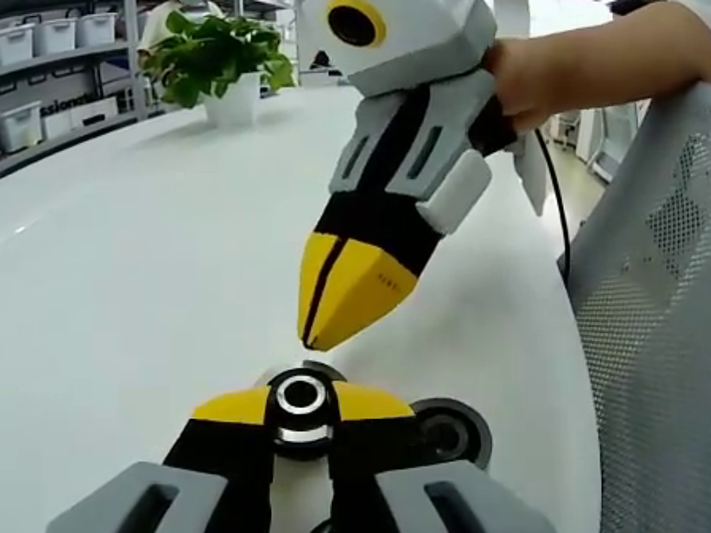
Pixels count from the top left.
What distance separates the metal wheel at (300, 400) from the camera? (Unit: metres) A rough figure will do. about 0.13 m
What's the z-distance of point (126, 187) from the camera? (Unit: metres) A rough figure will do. about 0.38 m
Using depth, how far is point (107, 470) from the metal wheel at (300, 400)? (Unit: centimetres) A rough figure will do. about 10 cm
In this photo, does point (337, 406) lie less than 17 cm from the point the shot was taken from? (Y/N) Y
